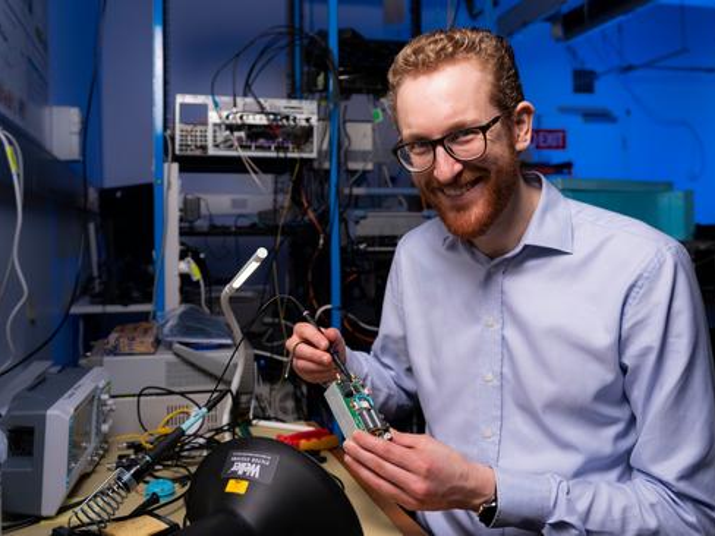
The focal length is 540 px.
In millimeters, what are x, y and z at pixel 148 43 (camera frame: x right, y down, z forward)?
(-1285, -1384, 3350)

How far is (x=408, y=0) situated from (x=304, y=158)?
4.07 feet

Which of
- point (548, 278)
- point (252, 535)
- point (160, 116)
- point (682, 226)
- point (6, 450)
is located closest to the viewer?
point (252, 535)

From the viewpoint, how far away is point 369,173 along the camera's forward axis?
8.96 feet

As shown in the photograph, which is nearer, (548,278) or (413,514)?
(548,278)

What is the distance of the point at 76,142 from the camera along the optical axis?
222 centimetres

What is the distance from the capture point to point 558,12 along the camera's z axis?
349 cm

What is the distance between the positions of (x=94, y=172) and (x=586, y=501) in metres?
3.05

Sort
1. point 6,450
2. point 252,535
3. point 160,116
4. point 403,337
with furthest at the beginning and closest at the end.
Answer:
point 160,116, point 403,337, point 6,450, point 252,535

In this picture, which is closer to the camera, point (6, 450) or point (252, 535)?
point (252, 535)

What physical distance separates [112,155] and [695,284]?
3.25 meters

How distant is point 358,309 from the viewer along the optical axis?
7.12ft

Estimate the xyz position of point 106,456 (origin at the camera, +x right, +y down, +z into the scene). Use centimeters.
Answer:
(-53, 39, 114)

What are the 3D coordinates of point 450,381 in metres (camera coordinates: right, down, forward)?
(0.18, 0.21, 1.03)

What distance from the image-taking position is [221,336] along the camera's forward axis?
1.42m

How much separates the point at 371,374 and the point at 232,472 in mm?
544

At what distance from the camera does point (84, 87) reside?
3.04 m

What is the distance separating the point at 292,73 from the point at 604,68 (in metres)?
2.89

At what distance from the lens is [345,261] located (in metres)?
2.18

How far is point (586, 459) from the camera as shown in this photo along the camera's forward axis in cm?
89

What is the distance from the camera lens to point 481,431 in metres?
0.97

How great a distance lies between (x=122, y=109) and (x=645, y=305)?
129 inches

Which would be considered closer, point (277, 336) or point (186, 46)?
point (277, 336)
